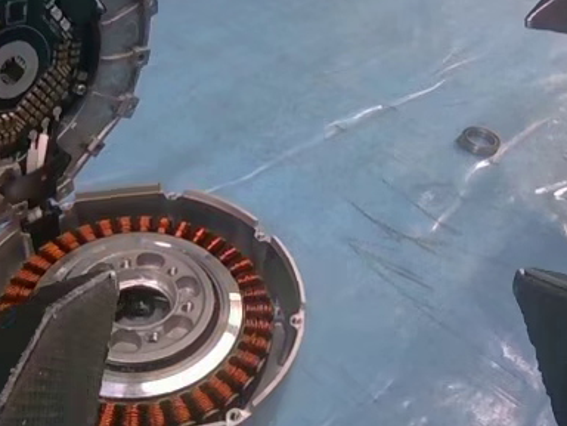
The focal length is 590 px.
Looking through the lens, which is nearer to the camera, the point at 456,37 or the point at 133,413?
the point at 133,413

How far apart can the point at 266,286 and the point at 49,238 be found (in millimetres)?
70

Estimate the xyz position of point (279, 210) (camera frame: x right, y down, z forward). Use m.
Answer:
(-0.002, -0.001, 0.251)

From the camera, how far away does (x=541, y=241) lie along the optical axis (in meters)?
0.256

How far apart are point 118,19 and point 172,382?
102mm

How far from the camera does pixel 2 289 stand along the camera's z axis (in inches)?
6.62

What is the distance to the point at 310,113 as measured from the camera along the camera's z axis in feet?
1.022

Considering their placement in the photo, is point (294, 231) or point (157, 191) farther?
point (294, 231)

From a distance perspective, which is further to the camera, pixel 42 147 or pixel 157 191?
pixel 157 191

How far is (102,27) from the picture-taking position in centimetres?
16.2

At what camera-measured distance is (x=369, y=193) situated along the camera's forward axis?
26.8 cm

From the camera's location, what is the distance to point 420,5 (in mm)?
445

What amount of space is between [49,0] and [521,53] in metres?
0.342

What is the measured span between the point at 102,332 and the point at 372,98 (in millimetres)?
263

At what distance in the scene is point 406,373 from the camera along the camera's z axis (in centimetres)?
19.7

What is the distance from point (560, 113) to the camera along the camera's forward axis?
0.346m

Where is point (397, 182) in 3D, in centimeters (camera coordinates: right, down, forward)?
(5.3, -1.4, 27.6)

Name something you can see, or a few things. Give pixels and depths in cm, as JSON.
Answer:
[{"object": "housing", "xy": [148, 339], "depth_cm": 15.7}]
